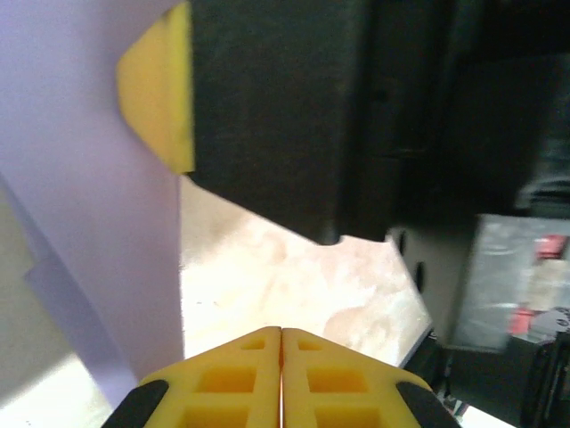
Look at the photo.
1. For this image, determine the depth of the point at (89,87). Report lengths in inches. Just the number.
4
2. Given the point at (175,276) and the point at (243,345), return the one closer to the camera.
point at (243,345)
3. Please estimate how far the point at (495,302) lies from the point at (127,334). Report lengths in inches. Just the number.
4
